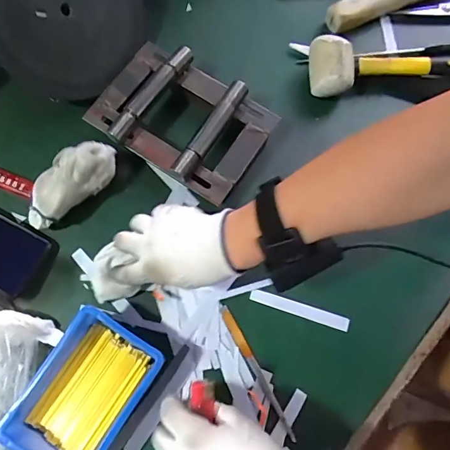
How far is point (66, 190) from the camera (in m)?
0.425
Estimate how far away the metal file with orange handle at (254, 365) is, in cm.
42.9
